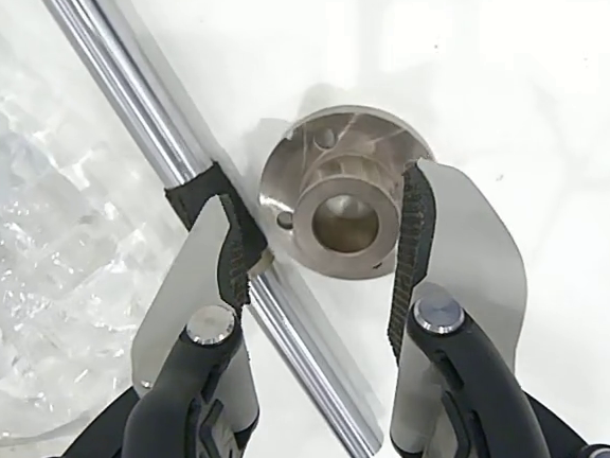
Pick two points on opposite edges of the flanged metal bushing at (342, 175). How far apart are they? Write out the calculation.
Real span ≈ 4.9 cm
Edges: (312, 268), (365, 108)
Apparent span = sqrt((365 - 312)^2 + (268 - 108)^2) = 169 px
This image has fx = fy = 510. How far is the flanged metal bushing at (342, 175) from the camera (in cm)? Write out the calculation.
Depth = focal length * real span / apparent span = 510 * 4.9 / 169 = 14.8 cm
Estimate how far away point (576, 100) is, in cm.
14.7
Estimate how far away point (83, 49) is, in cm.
14.0
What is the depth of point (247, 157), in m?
0.16
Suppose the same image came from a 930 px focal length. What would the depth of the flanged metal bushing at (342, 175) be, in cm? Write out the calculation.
Depth = focal length * real span / apparent span = 930 * 4.9 / 169 = 27.0 cm
